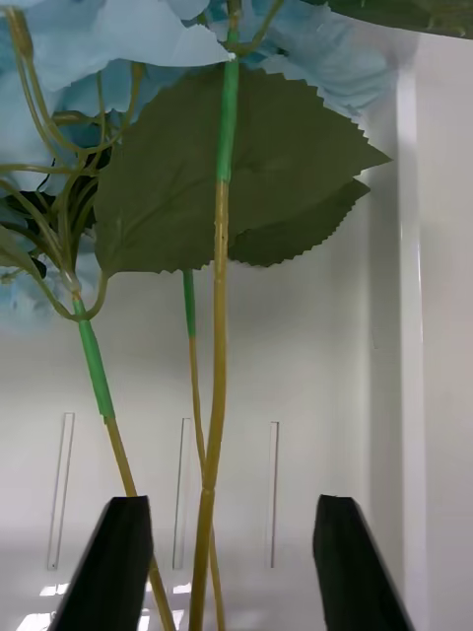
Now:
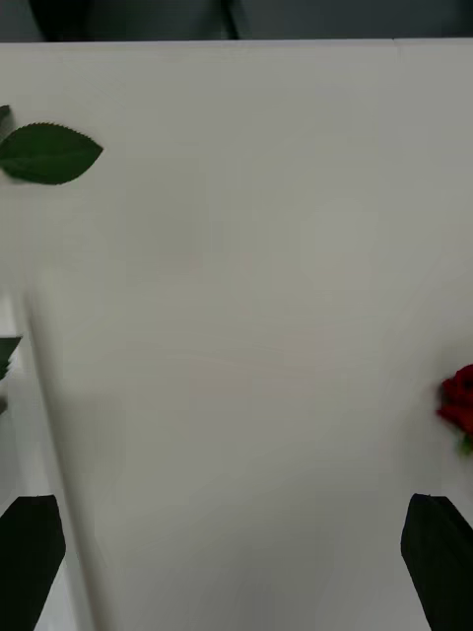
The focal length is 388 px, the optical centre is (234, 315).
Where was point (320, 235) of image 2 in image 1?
out of view
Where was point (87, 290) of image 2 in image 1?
[444, 120]
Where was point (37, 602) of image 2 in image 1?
on the gripper
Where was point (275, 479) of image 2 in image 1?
out of view
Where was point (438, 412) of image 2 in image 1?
out of view
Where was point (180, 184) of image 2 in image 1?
out of view
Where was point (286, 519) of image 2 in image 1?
out of view
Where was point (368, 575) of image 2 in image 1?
out of view
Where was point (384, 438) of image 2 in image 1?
out of view
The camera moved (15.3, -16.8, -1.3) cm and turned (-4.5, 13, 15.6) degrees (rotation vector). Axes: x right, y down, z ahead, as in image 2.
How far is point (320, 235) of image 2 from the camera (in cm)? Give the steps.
Same point in image 1: out of view, so can't triangulate
Depth: about 36.7 cm
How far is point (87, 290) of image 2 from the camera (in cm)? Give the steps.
Same point in image 1: (444, 120)
Lens distortion: small
With the camera's turn undone = (444, 120) rotated by (4.5, -13, -15.6) degrees = (289, 60)
Parallax in y = 60 - 290 = -230 px
Pixels from centre = 60 - 315 = -255 px
Depth = (focal length * move down - pixels from centre * move ahead) / parallax = (388 * (-16.8) - (-255) * (-1.3)) / (-230) = (-6518.4 - 331.5) / (-230) = -6849.9 / (-230) = 29.8 cm
